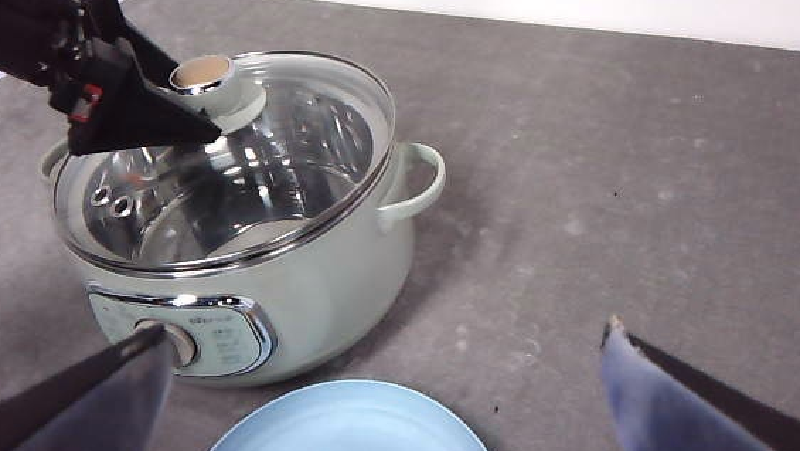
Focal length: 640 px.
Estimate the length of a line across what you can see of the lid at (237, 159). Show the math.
Physical size ≈ 21.8 cm
Edges: (58, 176), (389, 145)
Size in the image = √((389 - 58)² + (176 - 145)²) = 332 px
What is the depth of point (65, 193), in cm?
41.4
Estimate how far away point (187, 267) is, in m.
0.361
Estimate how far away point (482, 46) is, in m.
0.769
